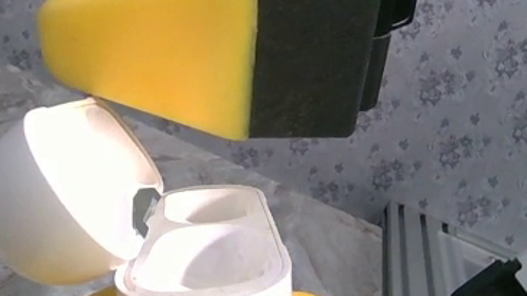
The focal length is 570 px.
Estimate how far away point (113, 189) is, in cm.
7.5
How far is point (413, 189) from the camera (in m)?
0.725
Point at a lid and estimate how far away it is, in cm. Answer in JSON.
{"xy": [58, 192], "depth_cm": 6.0}
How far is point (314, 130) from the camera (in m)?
0.118
